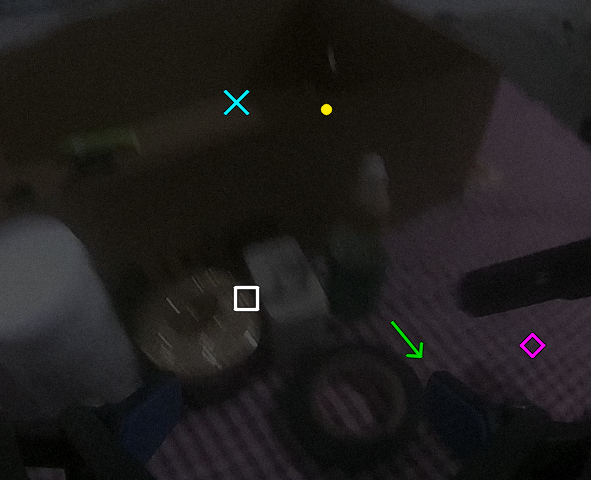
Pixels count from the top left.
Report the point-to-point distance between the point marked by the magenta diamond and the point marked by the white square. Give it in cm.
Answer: 17.2 centimetres
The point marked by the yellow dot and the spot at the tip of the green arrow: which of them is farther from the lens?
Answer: the spot at the tip of the green arrow
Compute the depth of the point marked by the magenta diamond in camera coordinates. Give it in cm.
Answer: 25.5 centimetres
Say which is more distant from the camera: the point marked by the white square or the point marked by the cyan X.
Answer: the point marked by the cyan X
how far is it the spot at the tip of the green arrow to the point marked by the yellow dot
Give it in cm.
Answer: 14.1 centimetres
